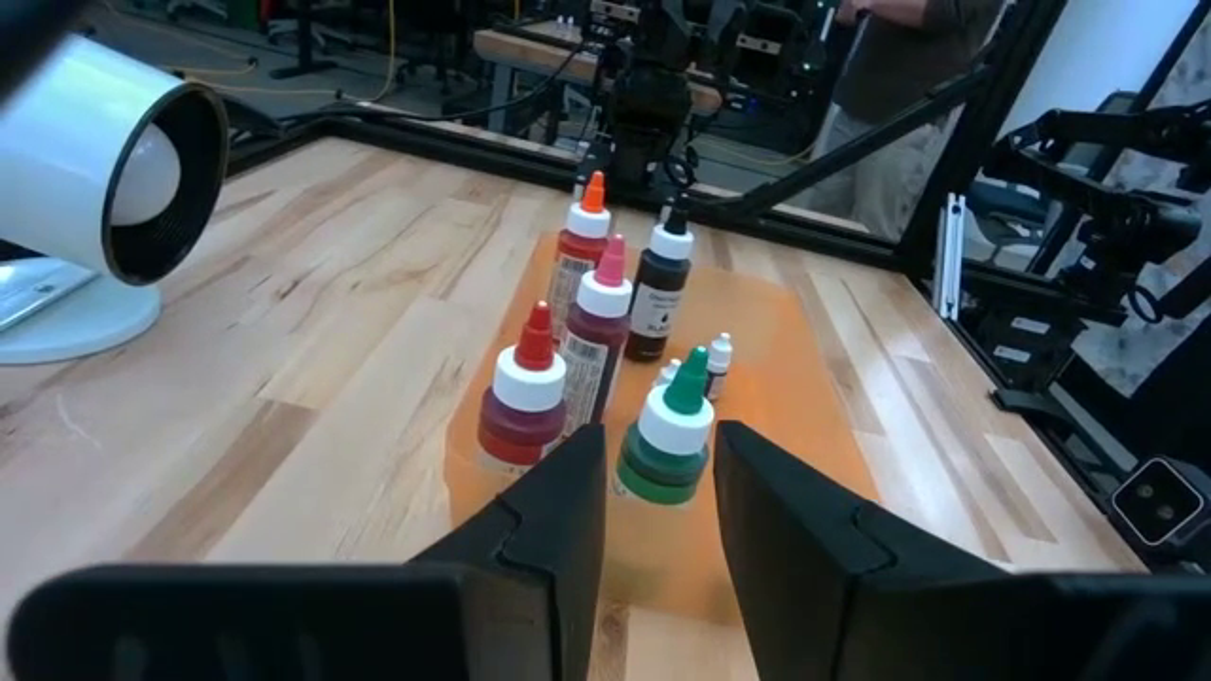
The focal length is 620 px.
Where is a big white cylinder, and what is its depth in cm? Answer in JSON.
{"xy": [78, 116], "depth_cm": 26.0}
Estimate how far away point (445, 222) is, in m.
0.58
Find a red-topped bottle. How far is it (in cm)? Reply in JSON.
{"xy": [523, 413], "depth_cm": 23.0}
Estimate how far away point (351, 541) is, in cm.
26.7
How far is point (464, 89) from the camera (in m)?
4.64
